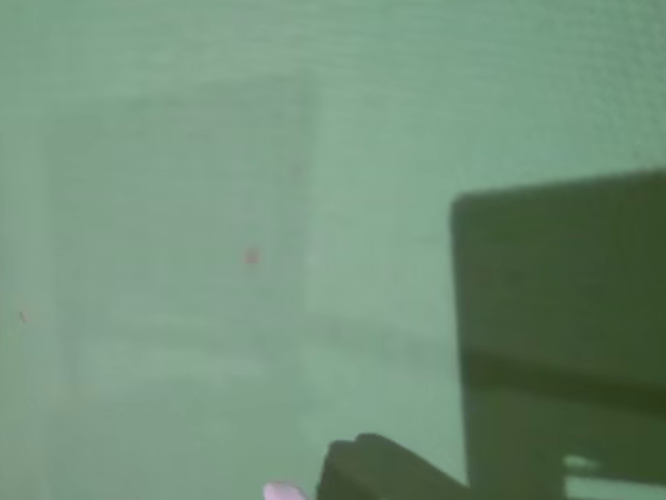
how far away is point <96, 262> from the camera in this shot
144 mm.

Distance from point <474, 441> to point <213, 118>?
73 mm.

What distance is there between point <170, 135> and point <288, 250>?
33 mm.

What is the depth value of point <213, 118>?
120 mm.

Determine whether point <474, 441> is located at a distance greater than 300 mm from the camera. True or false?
False.

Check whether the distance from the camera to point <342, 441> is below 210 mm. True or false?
True.

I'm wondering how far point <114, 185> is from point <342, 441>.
71 mm.

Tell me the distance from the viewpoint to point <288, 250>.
122 mm.

